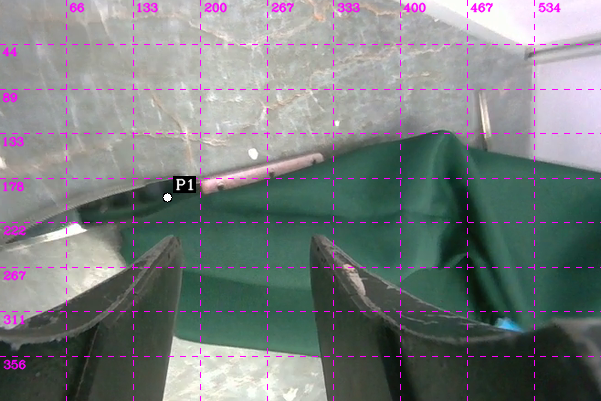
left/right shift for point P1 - 4.8 cm left
